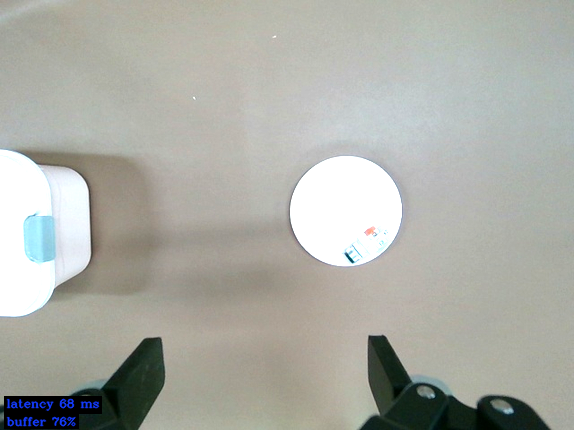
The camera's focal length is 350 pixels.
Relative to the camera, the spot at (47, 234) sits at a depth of 478 millimeters.
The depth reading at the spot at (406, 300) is 610 millimeters.
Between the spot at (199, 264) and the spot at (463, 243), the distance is 462 millimeters.
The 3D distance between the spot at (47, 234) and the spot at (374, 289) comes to 515 millimeters.
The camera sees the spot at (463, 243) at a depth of 590 millimeters.
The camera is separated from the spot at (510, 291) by 595 millimeters.
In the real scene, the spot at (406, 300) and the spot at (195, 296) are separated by 377 millimeters, point to point.
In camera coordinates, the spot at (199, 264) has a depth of 627 millimeters.
